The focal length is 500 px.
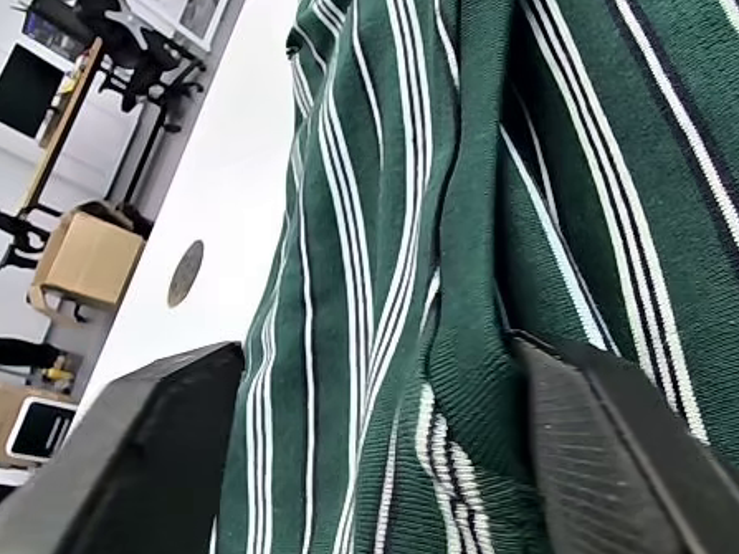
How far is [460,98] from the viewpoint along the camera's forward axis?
0.477 ft

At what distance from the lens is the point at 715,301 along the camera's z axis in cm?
10.5

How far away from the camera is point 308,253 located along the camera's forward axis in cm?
21.6

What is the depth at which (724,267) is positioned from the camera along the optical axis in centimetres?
10.6

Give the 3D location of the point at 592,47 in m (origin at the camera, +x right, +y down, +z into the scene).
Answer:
(0.058, -0.060, 0.143)

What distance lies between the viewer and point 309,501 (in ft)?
0.571

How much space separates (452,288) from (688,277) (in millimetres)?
49

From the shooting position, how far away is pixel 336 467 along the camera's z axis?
171 mm

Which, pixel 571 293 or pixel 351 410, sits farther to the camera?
pixel 351 410

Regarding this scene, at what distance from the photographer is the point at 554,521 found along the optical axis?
0.072 metres

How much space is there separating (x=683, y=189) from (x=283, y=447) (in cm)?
15.4

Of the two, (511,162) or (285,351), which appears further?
(285,351)

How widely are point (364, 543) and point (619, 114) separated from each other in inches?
4.59

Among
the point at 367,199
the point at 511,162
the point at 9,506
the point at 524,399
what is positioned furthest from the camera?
the point at 367,199

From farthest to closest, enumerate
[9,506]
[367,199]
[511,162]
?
1. [367,199]
2. [511,162]
3. [9,506]

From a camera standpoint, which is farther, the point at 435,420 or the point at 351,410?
the point at 351,410

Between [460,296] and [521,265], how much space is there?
0.069 feet

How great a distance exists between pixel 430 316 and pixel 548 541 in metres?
0.047

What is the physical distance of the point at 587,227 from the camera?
4.87 inches

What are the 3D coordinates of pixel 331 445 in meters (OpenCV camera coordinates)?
(-0.014, 0.062, 0.177)

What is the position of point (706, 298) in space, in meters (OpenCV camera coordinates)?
(0.068, 0.005, 0.105)

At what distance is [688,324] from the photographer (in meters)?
0.106
